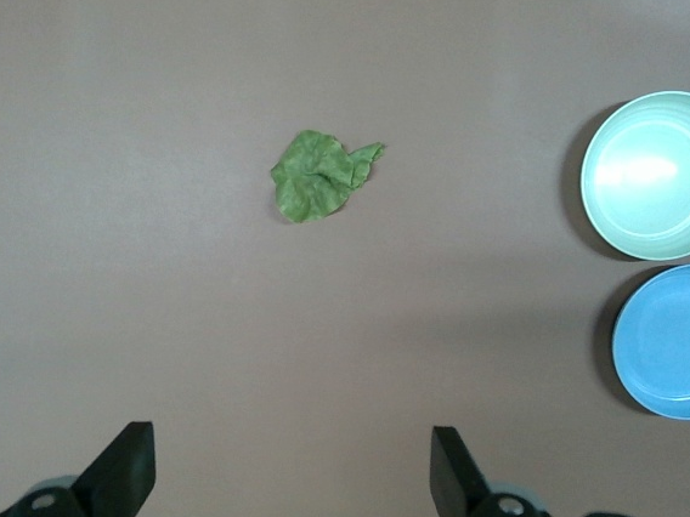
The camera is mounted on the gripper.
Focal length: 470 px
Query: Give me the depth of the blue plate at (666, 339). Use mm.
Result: 585 millimetres.
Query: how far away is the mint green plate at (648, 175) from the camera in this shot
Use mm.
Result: 567 millimetres.
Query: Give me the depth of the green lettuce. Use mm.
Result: 568 millimetres.
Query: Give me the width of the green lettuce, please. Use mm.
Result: 95 millimetres.
